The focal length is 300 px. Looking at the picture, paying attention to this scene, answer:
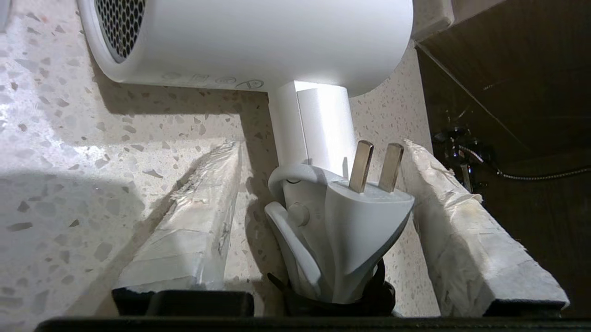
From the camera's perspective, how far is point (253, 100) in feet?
0.753

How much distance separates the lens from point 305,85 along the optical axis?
0.173 metres

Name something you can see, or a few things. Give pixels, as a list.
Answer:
- hair dryer (258, 42)
- speckled bench (69, 138)

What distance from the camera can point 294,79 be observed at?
0.171m

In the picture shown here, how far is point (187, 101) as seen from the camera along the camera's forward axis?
18.8 centimetres

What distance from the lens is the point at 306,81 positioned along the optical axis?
0.572 ft

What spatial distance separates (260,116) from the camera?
0.233 m
